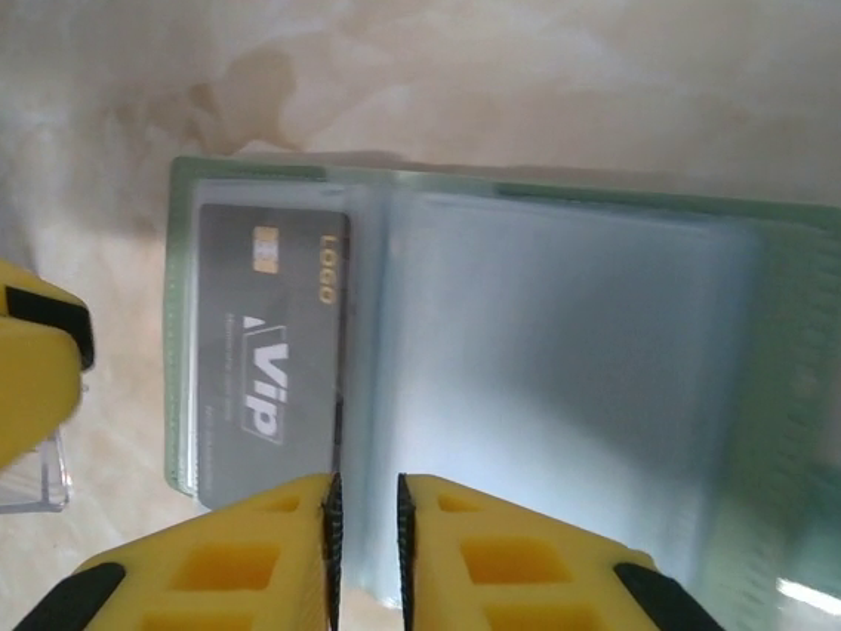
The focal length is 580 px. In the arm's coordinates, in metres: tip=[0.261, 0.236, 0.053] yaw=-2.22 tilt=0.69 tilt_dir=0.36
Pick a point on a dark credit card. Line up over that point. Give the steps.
Dark credit card: pixel (273, 264)
Spot straight below the gripper: (467, 435)
Offset right in the picture ≈ -0.049 m
Offset up in the picture ≈ 0.035 m
Picture right, in the arm's axes = (cos(yaw), sin(yaw)) = (cos(-2.22), sin(-2.22)) = (-0.605, -0.797)
Picture up, in the arm's axes = (-sin(yaw), cos(yaw)) = (0.797, -0.605)
Move = offset right × picture right + offset up × picture up = -0.049 × (-0.605, -0.797) + 0.035 × (0.797, -0.605) = (0.058, 0.018) m
Target = tip + move = (0.261, 0.236) + (0.058, 0.018) = (0.319, 0.254) m
Length of the move = √(0.058² + 0.018²) = 0.061 m
Lined up to begin with (within 0.02 m)? 0.061 ≥ 0.02, so no
